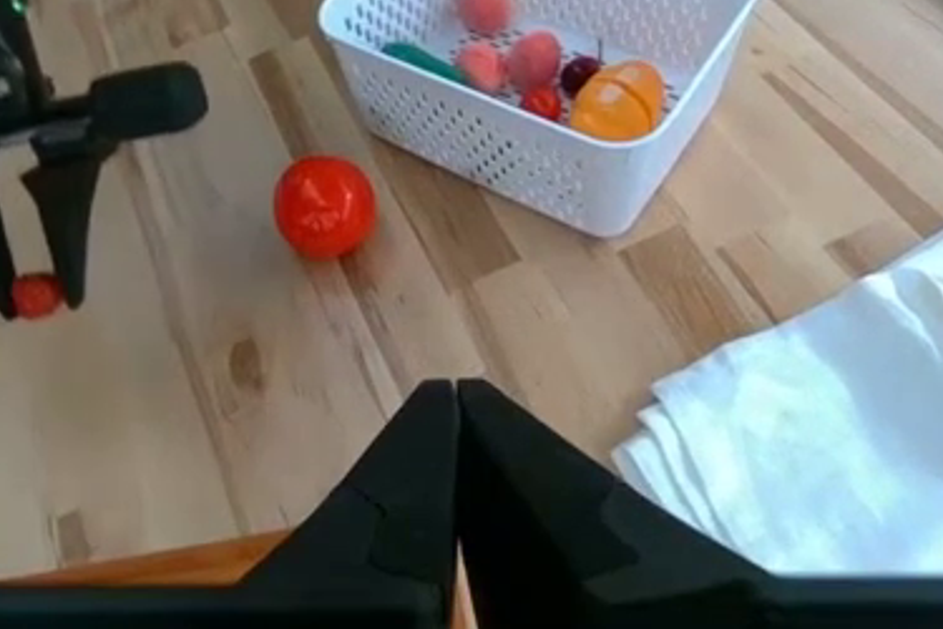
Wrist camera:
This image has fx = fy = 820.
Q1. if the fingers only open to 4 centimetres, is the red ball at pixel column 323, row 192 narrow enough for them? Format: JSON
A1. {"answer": false}

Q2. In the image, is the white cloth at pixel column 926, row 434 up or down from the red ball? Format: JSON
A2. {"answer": "down"}

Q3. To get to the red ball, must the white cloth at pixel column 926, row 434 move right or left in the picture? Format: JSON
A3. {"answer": "left"}

